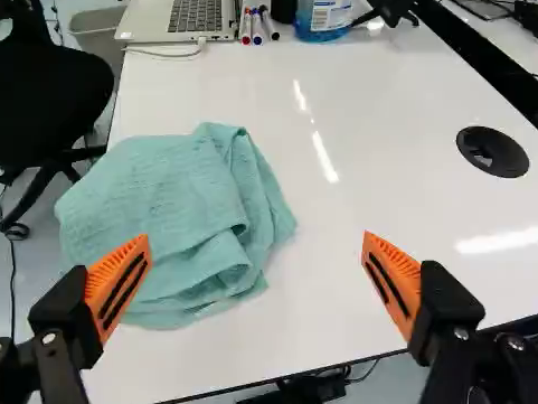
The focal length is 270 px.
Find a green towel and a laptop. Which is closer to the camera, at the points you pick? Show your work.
Green towel: pixel (199, 190), depth ≈ 26.1 cm
Laptop: pixel (172, 8), depth ≈ 56.0 cm
Depths: 26.1 < 56.0
Closer: green towel
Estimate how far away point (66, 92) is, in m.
0.789
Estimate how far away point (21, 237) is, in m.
1.103
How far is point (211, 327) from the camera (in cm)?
23.0
